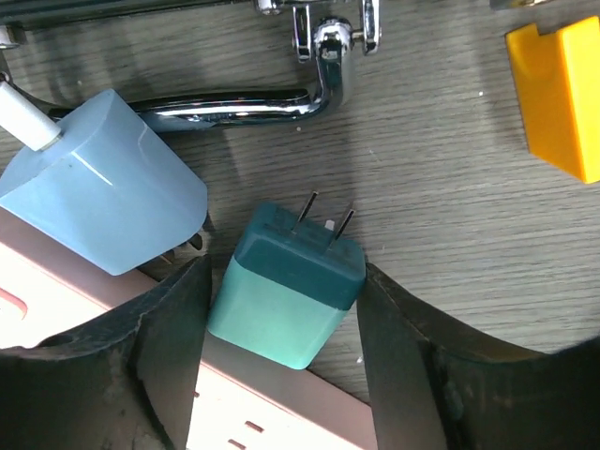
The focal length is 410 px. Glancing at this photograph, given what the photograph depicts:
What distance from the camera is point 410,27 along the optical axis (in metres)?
0.118

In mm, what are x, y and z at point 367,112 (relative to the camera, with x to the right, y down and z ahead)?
(21, -36, 129)

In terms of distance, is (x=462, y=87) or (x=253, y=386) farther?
(x=253, y=386)

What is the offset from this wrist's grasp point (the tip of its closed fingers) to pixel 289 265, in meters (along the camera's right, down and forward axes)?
(0.003, -0.005, -0.026)

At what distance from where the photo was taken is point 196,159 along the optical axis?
0.139m

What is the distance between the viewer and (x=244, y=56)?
4.86 inches

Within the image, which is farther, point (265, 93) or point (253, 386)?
point (253, 386)

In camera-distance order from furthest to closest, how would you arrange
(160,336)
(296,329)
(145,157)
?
(296,329)
(145,157)
(160,336)

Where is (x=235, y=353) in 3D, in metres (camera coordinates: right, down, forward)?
(-0.024, 0.048, 0.149)

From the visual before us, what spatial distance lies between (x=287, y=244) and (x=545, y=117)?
0.080 meters

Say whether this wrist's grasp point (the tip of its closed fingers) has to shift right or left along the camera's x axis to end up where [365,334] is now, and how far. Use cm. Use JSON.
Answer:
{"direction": "right", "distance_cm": 2.7}

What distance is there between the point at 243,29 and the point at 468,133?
77 millimetres

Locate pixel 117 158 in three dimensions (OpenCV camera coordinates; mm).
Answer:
(-48, -17, 105)

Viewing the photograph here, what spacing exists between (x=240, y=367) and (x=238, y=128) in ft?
0.278

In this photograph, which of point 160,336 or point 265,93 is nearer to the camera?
point 160,336

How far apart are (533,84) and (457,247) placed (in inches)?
2.29

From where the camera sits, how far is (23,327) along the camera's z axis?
0.138 meters

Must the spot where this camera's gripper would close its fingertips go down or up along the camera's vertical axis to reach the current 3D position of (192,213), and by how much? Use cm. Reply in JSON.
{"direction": "up", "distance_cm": 2.1}

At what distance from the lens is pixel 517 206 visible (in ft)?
0.454

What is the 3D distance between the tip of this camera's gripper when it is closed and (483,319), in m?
0.080

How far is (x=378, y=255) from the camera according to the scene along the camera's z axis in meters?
0.149

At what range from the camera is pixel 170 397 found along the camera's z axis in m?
0.098

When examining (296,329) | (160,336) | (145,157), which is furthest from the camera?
(296,329)

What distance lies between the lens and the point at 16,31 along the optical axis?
0.321ft

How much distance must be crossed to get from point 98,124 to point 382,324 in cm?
8.9

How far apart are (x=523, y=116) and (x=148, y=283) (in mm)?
142

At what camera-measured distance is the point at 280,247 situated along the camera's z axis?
0.122 m
